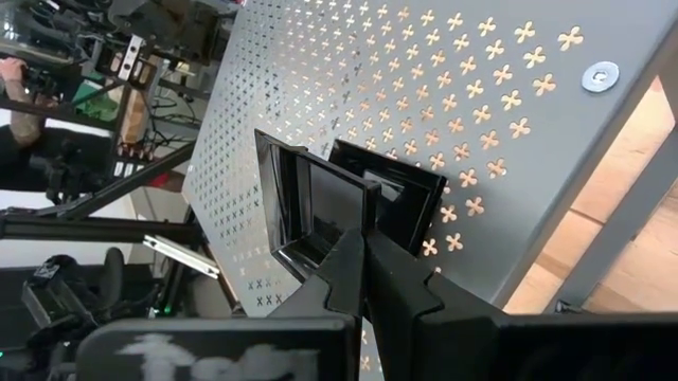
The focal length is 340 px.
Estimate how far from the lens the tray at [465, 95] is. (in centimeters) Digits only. 13.8
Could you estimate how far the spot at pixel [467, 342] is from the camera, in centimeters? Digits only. 4.6
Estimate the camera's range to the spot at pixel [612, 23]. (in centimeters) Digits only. 10.4
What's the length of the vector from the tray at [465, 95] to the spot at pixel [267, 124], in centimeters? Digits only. 15.9
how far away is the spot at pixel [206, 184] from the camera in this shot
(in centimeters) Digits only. 33.0
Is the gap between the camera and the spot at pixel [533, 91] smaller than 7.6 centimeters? No.
